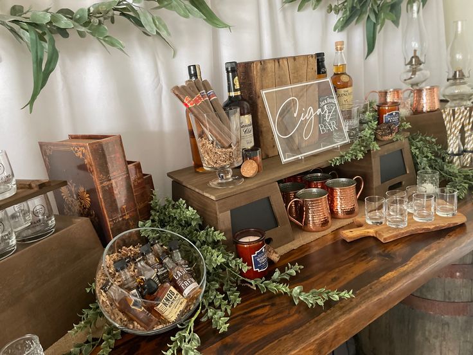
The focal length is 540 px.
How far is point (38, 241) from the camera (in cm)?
118.6
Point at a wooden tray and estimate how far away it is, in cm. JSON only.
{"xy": [399, 232], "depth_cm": 144.9}
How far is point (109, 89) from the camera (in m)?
1.48
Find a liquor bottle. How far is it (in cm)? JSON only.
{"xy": [191, 131], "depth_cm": 155.4}
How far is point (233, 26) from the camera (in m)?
1.69
